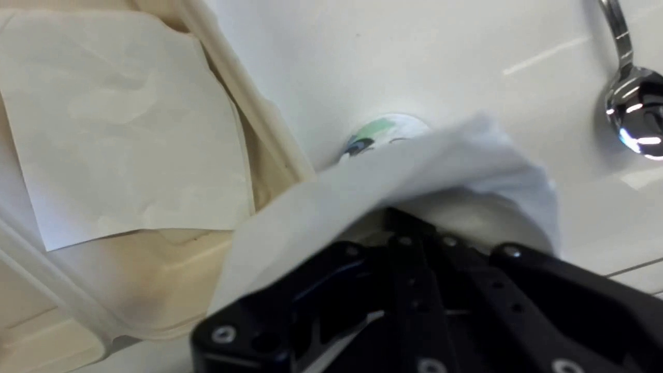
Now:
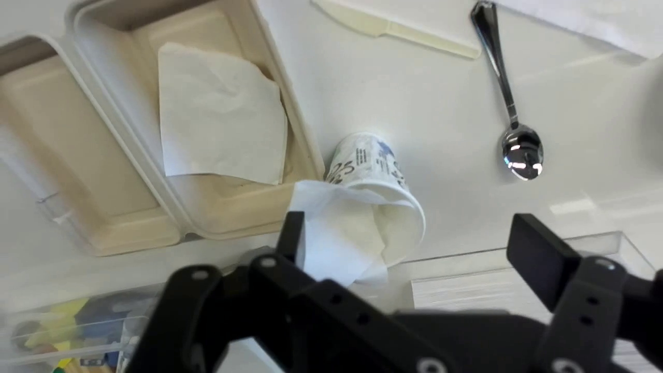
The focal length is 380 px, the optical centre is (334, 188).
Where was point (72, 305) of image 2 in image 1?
out of view
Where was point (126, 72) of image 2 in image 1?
out of view
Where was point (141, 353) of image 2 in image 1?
on the gripper
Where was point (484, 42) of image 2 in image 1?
out of view
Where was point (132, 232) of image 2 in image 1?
[35, 345]
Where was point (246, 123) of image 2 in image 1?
[174, 135]
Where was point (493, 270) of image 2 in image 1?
hidden
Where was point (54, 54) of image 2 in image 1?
out of view
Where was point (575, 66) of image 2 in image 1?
out of view
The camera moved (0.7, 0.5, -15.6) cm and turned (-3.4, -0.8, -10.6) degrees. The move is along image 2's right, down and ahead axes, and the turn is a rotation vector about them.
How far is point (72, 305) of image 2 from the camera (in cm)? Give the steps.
In image 1: out of view, so can't triangulate
Depth by eye: about 52.9 cm
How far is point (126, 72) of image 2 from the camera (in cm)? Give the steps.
In image 1: out of view, so can't triangulate
Depth by eye: about 33.5 cm
